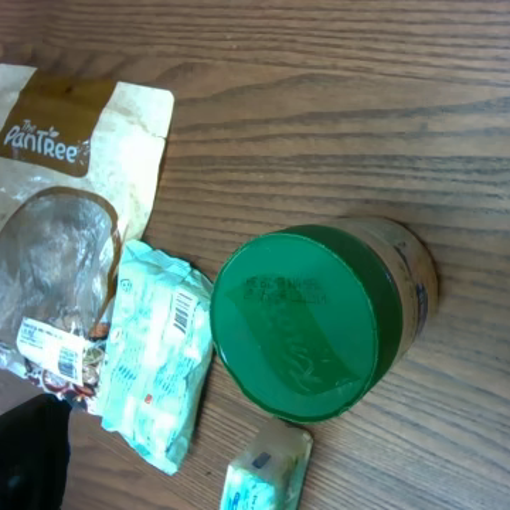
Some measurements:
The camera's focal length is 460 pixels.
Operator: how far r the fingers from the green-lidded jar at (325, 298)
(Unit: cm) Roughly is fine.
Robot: 6 centimetres
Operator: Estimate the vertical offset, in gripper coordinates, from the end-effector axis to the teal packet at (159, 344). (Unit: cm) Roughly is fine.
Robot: down by 9 centimetres
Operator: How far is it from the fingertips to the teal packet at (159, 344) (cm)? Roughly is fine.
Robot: 20 centimetres
